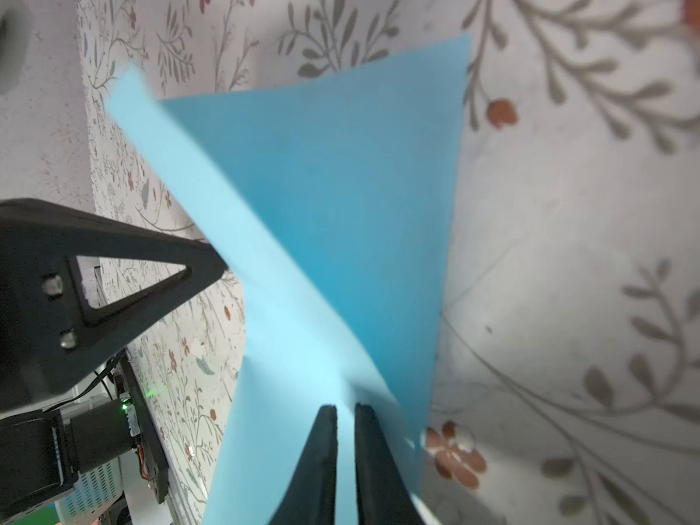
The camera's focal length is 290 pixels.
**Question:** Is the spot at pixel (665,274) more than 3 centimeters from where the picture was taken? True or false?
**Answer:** True.

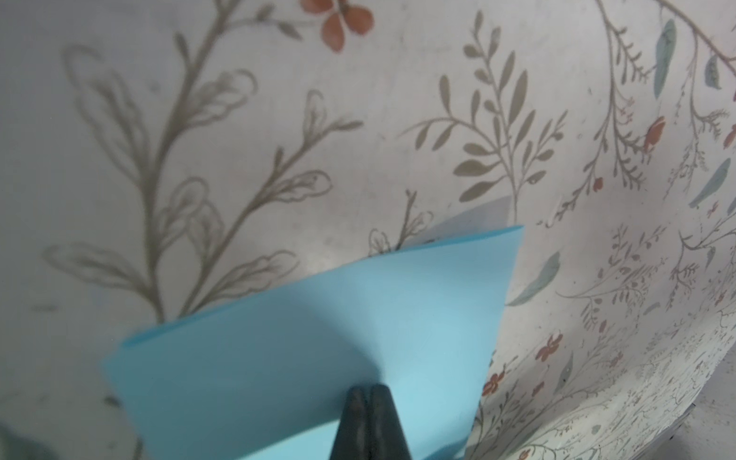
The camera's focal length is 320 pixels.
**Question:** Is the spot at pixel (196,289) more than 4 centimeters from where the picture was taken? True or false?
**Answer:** True.

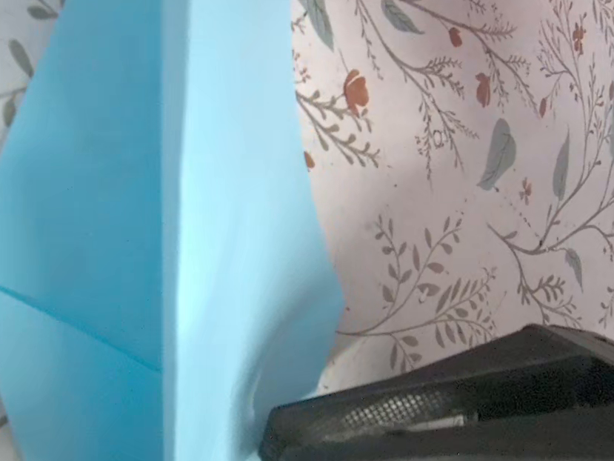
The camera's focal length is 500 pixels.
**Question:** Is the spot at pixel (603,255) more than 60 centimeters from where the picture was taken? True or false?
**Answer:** False.

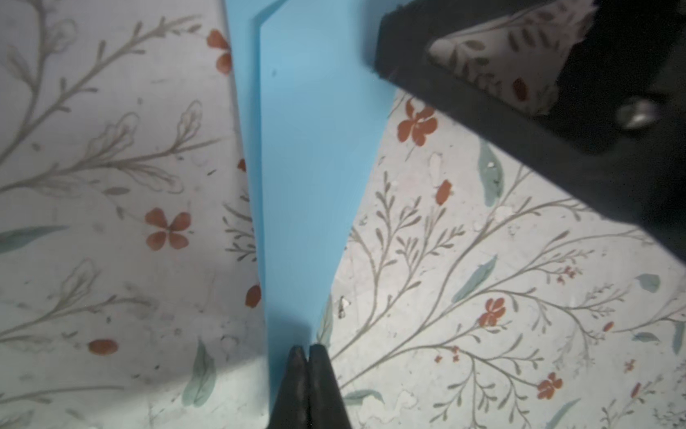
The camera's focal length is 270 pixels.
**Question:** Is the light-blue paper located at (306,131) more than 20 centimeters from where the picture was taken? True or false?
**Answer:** False.

